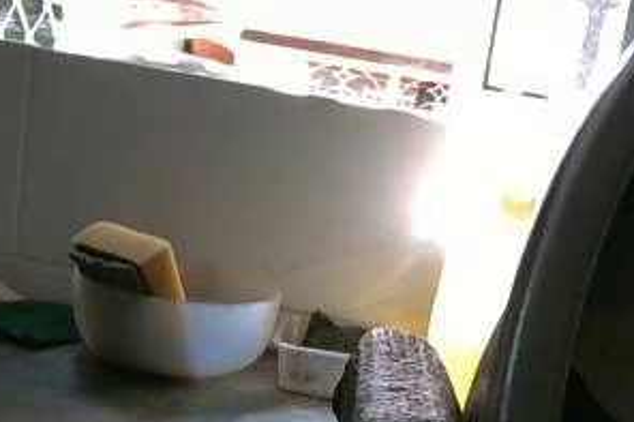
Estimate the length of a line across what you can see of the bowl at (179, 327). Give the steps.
Real span: about 12.5 cm
Edges: (77, 322), (271, 333)
Span in pixels = sqrt((271 - 77)^2 + (333 - 322)^2) = 194 px
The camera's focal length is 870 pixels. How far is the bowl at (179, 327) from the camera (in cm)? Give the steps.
Distance from the camera = focal length * real span / span in pixels = 870 * 12.5 / 194 = 56.1 cm
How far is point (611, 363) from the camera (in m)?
0.129
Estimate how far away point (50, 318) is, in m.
0.625
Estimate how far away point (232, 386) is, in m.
0.570
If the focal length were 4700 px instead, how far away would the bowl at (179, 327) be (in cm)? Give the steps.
Distance from the camera = focal length * real span / span in pixels = 4700 * 12.5 / 194 = 302.8 cm
